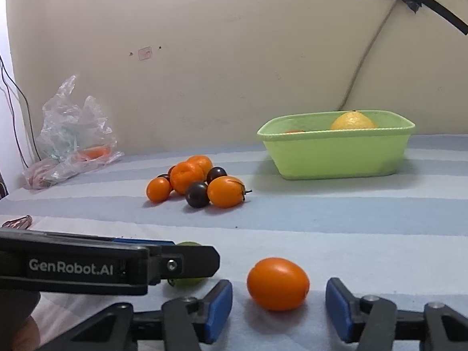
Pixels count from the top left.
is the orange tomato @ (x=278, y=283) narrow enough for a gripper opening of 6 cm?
Yes.
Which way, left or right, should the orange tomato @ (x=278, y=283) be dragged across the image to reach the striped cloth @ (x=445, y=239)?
right
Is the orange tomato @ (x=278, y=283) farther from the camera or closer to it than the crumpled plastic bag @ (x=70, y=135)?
closer
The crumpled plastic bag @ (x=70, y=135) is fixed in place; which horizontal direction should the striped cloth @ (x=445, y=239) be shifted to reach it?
left
